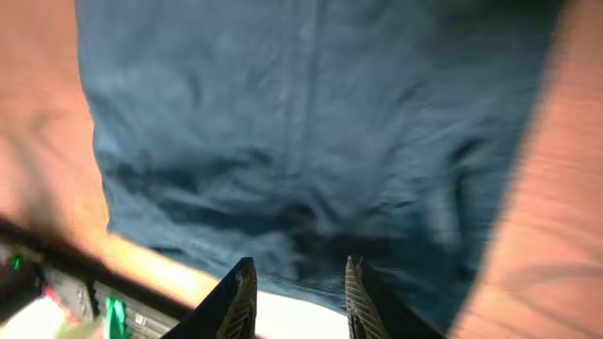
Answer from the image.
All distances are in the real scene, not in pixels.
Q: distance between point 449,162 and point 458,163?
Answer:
0.5 centimetres
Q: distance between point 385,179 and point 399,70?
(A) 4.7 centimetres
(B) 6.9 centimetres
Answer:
B
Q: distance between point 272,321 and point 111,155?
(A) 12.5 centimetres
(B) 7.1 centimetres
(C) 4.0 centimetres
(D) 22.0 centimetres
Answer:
D
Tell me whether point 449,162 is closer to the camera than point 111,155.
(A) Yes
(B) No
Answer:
A
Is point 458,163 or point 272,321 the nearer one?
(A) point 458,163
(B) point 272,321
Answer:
A
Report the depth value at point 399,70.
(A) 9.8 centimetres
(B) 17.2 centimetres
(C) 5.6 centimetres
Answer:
B
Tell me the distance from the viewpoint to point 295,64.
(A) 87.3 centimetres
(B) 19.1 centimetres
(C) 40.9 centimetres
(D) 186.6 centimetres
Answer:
B
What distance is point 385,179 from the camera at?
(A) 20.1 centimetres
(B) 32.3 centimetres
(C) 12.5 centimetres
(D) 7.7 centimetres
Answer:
A
